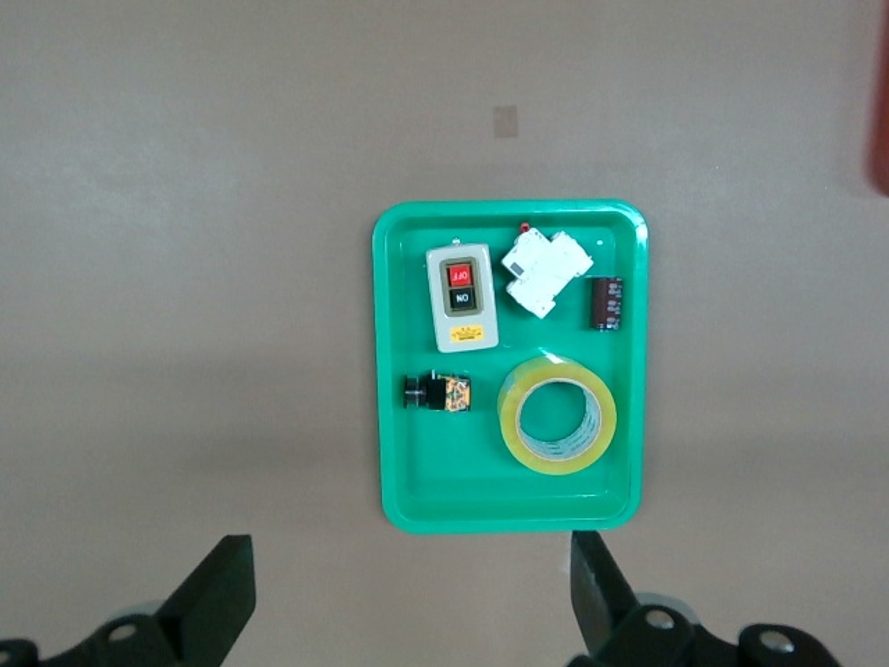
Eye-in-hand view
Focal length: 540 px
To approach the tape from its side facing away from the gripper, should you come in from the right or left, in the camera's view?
right
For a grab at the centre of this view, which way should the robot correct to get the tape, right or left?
right
